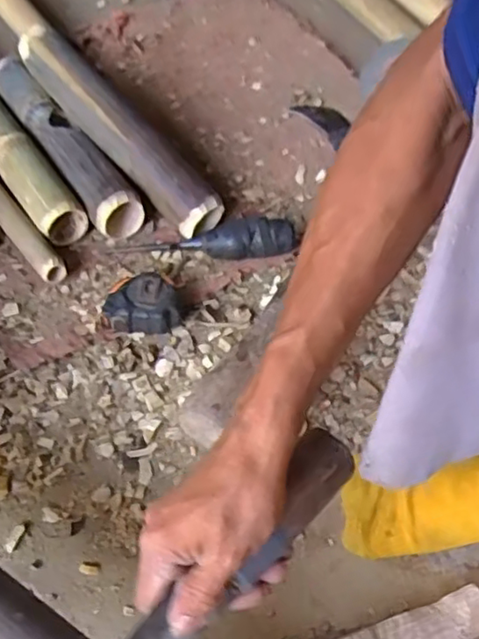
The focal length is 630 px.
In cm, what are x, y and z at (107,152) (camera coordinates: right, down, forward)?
(-13.5, -15.8, 68.8)

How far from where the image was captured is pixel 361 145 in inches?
14.47

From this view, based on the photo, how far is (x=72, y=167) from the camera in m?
0.68

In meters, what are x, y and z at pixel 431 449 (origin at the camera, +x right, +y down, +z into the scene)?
(0.100, 0.070, 0.327)

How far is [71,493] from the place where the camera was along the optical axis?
513 mm

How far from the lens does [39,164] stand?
2.245 feet

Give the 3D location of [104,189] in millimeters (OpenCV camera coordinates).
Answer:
(-132, -117, 652)

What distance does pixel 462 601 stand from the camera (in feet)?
1.43

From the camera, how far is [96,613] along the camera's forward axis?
449 mm

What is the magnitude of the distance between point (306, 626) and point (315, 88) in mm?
611

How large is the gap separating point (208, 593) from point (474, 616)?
0.23m

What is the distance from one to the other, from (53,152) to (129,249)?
128mm

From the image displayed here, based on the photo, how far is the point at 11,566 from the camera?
47.1cm

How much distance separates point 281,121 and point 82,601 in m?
0.57

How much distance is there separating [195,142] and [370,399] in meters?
0.37

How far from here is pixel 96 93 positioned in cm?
70.0

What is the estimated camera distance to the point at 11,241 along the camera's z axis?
2.183 ft

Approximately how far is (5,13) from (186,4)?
23.1 centimetres
